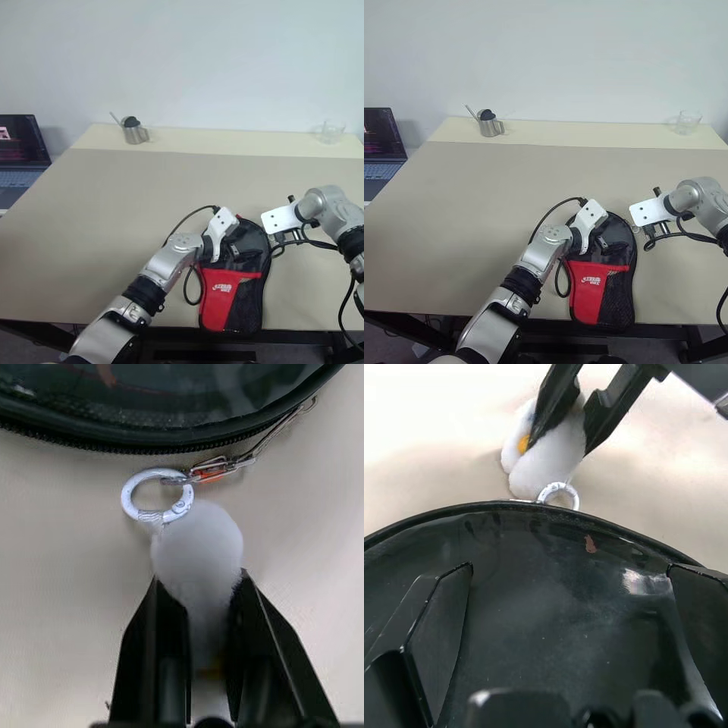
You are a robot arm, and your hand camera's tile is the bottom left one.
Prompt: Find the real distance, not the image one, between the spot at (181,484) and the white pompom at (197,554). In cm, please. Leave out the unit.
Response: 2.7

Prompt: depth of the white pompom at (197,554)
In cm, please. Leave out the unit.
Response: 7.5

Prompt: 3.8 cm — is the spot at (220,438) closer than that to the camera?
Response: No.

